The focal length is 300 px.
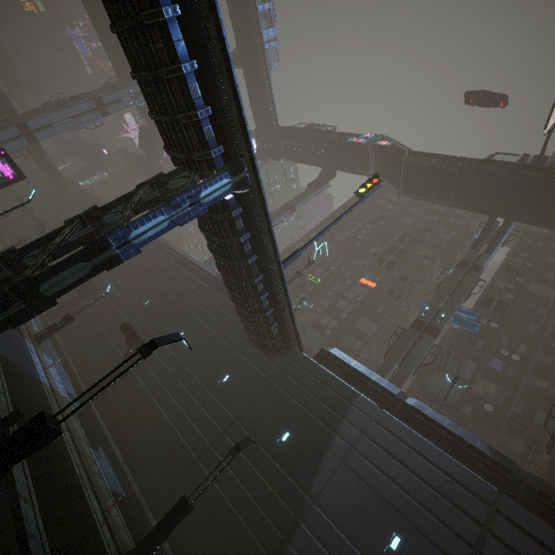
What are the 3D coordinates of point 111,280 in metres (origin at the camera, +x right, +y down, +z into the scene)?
(-17.36, 0.31, 31.74)

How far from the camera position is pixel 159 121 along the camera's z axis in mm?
11501

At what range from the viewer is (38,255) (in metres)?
9.88

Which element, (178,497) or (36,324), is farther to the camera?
(36,324)

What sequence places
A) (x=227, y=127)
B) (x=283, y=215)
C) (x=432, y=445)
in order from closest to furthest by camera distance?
(x=227, y=127) < (x=432, y=445) < (x=283, y=215)

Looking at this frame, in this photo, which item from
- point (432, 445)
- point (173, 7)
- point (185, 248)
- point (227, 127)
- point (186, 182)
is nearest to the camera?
point (173, 7)

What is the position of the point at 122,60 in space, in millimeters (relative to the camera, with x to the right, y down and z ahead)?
(-25106, -35017, 49252)

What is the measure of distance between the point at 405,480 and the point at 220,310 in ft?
55.2

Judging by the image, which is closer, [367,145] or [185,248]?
[367,145]

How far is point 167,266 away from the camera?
31467 mm

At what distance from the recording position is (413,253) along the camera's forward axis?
4125 centimetres

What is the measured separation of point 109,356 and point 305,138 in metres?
40.9

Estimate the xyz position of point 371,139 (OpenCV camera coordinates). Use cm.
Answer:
(1201, -1748, 3839)

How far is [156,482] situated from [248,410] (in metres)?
6.09

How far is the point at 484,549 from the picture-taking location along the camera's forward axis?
12104 millimetres

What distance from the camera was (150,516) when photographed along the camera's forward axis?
15.0 metres

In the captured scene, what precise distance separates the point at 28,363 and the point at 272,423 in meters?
13.6

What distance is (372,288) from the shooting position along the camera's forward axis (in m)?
36.4

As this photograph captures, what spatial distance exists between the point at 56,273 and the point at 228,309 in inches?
637

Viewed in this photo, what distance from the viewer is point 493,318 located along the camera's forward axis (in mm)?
30315

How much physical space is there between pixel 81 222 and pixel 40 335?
1308 centimetres

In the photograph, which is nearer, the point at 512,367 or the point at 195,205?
the point at 195,205

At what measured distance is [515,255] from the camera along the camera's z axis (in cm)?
3594
